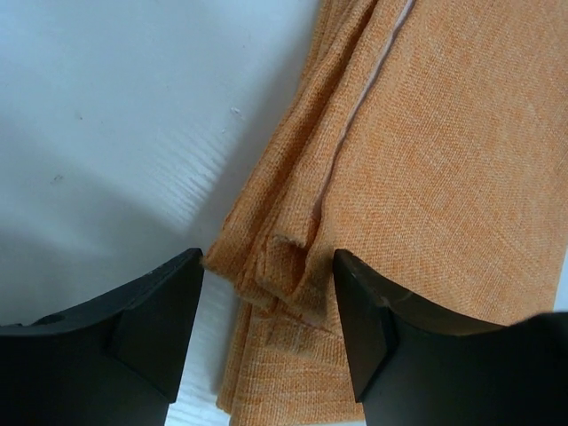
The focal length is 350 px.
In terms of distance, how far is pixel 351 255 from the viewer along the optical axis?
0.439 ft

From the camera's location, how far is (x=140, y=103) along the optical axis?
13.7cm

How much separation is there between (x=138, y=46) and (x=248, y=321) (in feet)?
0.400

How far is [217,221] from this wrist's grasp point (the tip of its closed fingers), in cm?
2.9

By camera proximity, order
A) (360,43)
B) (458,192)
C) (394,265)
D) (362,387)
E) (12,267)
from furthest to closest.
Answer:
(458,192) → (394,265) → (360,43) → (12,267) → (362,387)

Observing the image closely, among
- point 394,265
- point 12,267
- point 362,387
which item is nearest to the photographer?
point 362,387

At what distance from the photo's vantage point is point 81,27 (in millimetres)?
125

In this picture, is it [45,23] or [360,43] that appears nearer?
[45,23]

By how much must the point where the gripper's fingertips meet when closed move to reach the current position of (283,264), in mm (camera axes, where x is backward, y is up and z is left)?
(11, -2, -5)

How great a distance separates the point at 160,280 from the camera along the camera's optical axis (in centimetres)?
10.2

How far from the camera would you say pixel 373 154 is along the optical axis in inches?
6.49

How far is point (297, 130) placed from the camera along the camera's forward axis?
0.146 meters

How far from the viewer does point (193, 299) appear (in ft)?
0.440

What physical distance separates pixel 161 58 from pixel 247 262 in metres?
0.089

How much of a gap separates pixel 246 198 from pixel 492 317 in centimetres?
18.4

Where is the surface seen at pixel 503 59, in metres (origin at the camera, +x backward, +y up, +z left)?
(-0.207, 0.096, -0.131)

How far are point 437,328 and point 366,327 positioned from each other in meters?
0.033

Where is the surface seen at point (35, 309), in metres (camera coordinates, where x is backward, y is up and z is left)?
(-0.127, -0.034, 0.092)

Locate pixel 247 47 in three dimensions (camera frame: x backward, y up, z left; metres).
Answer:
(-0.154, 0.076, 0.017)

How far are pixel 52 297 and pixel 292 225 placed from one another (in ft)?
0.308

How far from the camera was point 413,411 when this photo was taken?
70 mm

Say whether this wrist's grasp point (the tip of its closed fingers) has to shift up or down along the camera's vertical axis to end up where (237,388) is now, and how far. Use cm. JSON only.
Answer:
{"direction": "down", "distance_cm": 5.7}

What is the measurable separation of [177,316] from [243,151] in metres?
0.078

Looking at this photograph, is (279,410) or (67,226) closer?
(67,226)

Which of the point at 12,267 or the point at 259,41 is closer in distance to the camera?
the point at 12,267

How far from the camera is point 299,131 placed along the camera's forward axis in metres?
0.146

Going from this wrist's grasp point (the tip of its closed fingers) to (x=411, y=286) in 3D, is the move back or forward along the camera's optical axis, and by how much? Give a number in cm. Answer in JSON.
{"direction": "forward", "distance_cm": 3.4}
